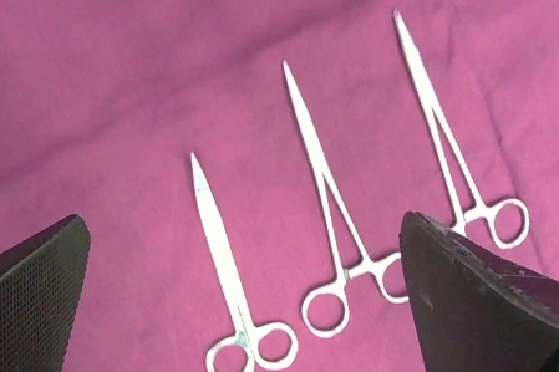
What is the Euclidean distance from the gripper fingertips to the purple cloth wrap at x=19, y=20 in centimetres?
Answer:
17.1
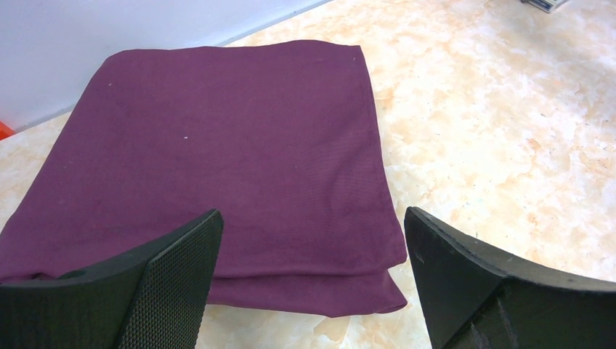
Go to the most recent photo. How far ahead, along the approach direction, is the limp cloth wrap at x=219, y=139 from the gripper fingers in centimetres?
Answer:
18.3
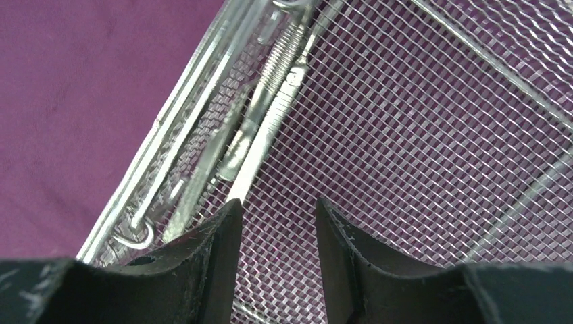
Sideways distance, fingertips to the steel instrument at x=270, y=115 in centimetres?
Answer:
left by 0.5
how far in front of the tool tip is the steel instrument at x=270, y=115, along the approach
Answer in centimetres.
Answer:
4.0
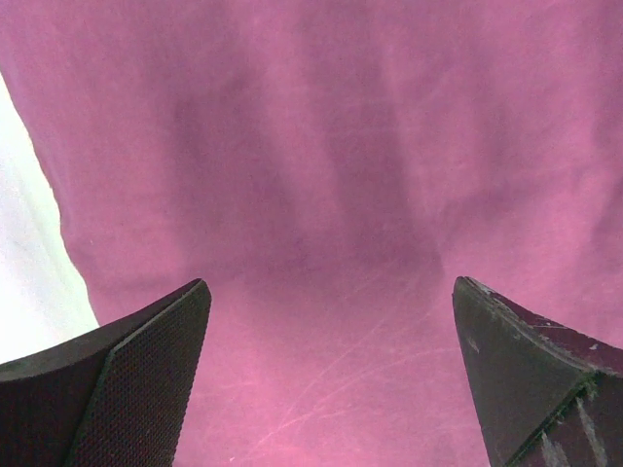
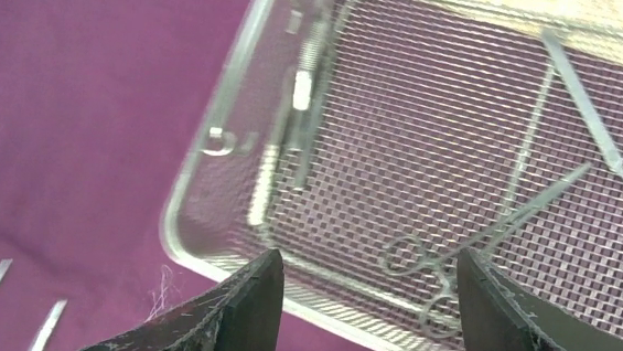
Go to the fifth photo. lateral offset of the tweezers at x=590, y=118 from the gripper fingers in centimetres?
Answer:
right by 13.4
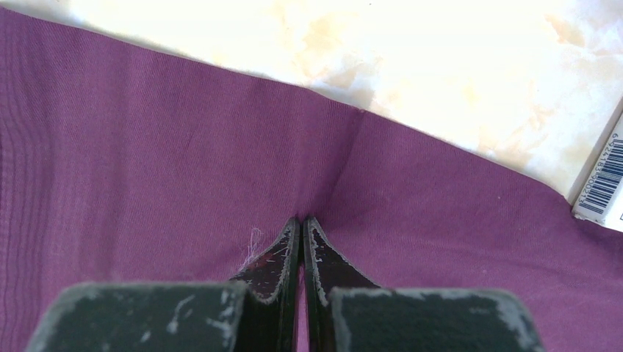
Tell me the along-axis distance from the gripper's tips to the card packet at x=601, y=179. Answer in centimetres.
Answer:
1.0
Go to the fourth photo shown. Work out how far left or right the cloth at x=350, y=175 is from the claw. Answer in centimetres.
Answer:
right by 0.9
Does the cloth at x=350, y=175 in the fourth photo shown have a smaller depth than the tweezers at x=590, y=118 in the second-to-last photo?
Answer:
Yes.
